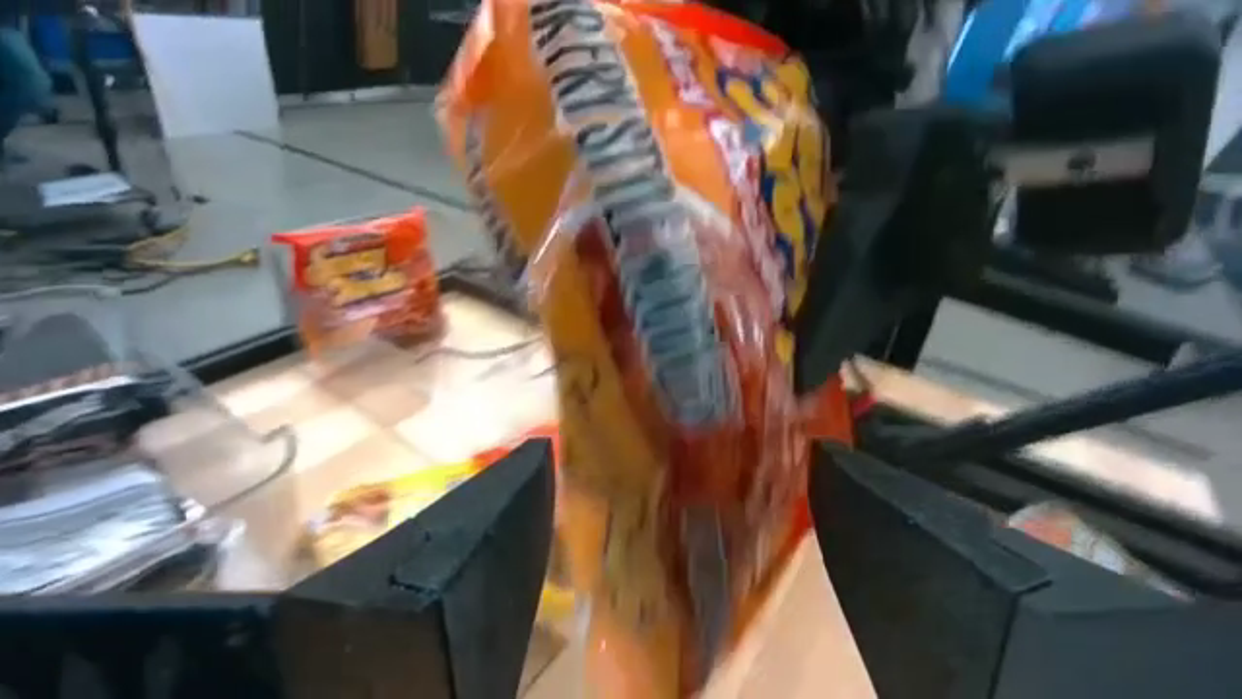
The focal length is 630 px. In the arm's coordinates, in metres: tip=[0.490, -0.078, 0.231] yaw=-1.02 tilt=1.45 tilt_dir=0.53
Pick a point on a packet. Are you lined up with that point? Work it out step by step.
Packet: at (660, 332)
Spot straight below the gripper: (684, 464)
Error right in the picture ≈ -0.010 m
Error up in the picture ≈ -0.002 m
Picture right, in the arm's axes = (cos(yaw), sin(yaw)) = (cos(-1.02), sin(-1.02)) = (0.523, -0.852)
Picture up, in the arm's axes = (-sin(yaw), cos(yaw)) = (0.852, 0.523)
Move = error right · picture right + error up · picture up = -0.010 · (0.523, -0.852) + (-0.002) · (0.852, 0.523) = (-0.007, 0.007) m
Target = tip + move = (0.490, -0.078) + (-0.007, 0.007) = (0.483, -0.071) m
Distance to move = √((-0.007)² + 0.007²) = 0.010 m
Lined up (within 0.02 m)? 0.010 < 0.02, so yes
